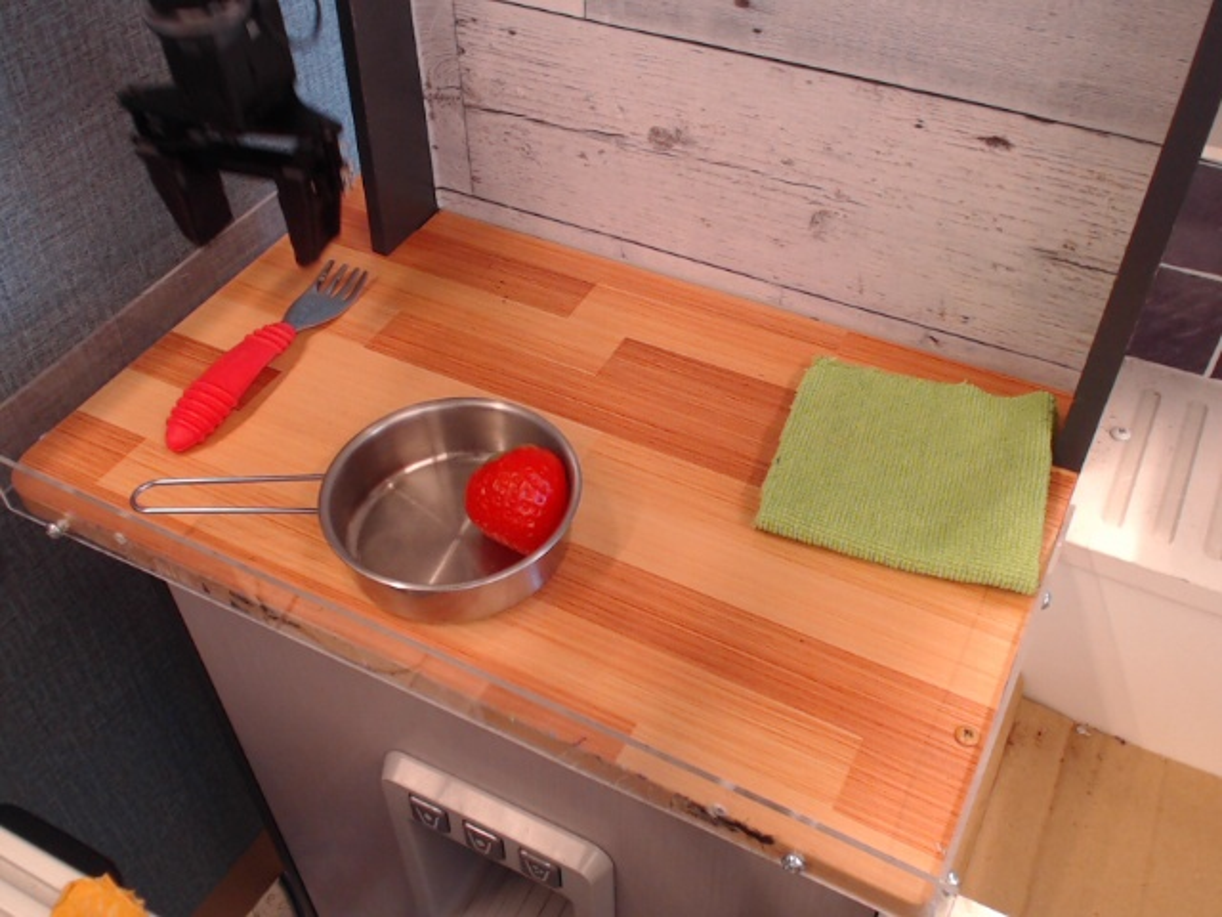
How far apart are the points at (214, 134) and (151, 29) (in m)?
0.046
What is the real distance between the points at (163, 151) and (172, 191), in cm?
1.8
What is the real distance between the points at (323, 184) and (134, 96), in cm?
8.9
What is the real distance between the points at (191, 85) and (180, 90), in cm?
0.7
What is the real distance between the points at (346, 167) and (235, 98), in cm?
4.9
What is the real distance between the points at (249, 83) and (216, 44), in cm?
2.4
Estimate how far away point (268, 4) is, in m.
0.464
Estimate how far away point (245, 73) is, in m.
0.459
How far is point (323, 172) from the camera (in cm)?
47.7
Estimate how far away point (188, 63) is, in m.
0.451
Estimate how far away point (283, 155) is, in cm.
48.6
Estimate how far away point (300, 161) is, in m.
0.475
